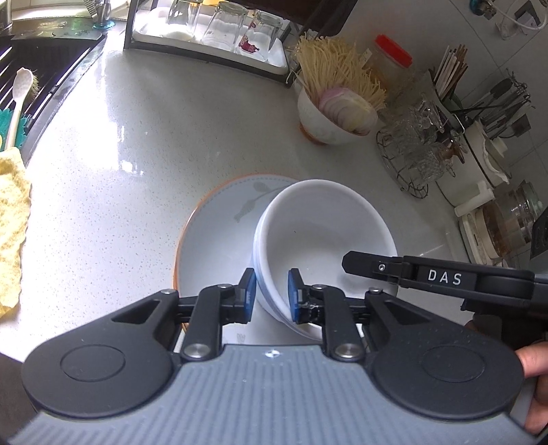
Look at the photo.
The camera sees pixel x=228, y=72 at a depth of 0.360m.
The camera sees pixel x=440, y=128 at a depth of 0.358m.
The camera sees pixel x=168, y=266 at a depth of 0.208m.
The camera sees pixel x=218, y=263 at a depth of 0.205m.
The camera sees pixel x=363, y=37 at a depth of 0.439m.
